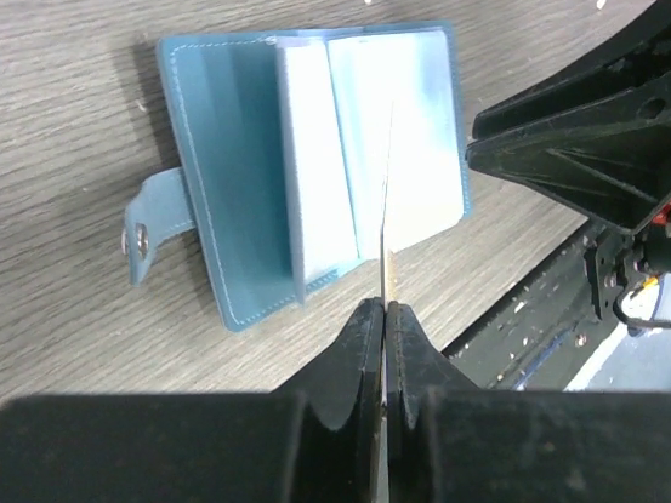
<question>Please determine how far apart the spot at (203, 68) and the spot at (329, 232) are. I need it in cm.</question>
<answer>around 8.0cm</answer>
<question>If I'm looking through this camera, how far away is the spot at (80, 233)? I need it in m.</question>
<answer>around 0.177m</answer>
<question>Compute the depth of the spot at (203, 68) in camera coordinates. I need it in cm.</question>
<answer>around 17.6cm</answer>
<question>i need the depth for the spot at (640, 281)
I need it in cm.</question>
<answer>around 45.9cm</answer>
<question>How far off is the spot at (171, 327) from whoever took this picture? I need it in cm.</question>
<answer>around 20.0cm</answer>
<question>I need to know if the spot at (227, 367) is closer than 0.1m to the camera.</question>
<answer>no</answer>
